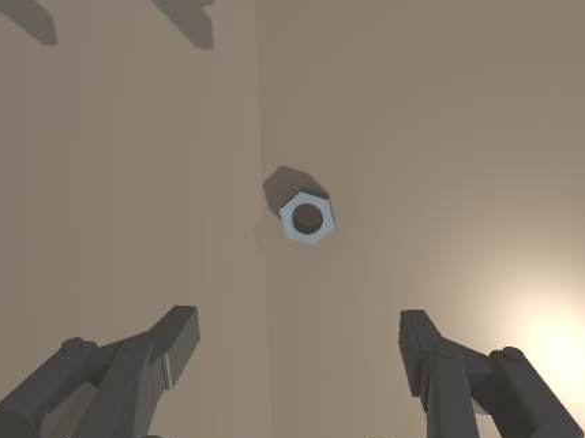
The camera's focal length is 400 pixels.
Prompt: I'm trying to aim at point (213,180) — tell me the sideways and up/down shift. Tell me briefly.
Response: Shift 5.5 cm left and 2.1 cm up.

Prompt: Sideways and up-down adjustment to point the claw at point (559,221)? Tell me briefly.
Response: 13.0 cm right and 0.1 cm up.

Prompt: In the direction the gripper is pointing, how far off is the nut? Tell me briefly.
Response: Around 9.8 cm to go.

